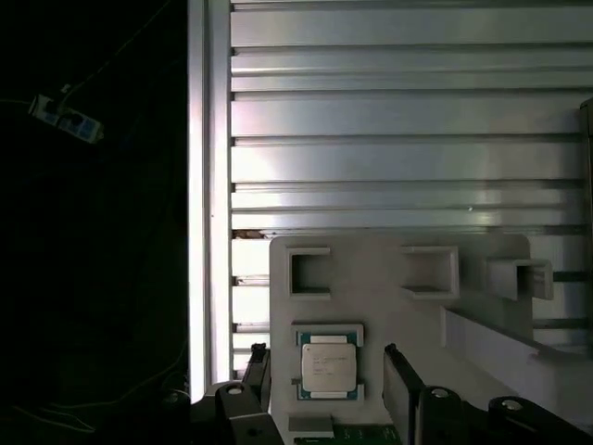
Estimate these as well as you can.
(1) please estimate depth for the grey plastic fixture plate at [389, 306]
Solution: 30.3 cm.
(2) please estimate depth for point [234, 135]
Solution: 31.6 cm.
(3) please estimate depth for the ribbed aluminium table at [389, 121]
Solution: 31.4 cm.
